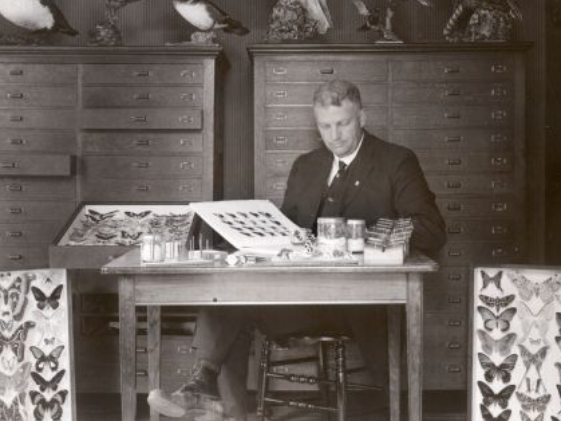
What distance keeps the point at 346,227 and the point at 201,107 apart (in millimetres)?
1920

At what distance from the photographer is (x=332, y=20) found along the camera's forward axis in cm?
535

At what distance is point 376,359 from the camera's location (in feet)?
12.8

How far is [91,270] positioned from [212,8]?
1.71m

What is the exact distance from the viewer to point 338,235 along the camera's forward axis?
124 inches

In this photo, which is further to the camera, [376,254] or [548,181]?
[548,181]

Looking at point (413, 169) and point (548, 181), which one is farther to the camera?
point (548, 181)

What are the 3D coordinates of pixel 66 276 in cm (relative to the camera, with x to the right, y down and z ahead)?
(-104, 32, 406)

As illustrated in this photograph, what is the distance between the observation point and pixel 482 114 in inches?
189

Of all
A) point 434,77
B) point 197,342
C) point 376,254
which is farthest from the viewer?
point 434,77

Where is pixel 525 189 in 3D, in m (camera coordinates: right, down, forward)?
(1.42, -0.12, 4.77)

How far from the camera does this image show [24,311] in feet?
13.1

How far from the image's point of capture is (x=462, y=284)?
4.83 metres

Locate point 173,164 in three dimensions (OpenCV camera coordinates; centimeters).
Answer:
(-63, -27, 485)

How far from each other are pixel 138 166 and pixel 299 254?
6.52 ft

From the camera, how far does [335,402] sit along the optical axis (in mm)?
4451

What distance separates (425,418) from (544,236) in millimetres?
1553

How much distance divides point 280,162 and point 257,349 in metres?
1.10

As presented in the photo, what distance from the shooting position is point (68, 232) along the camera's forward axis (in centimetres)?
448

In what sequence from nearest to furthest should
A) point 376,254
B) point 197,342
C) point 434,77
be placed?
1. point 376,254
2. point 197,342
3. point 434,77

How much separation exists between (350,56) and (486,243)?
4.40 feet

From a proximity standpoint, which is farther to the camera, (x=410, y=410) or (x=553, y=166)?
(x=553, y=166)

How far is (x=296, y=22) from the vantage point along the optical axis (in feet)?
16.1
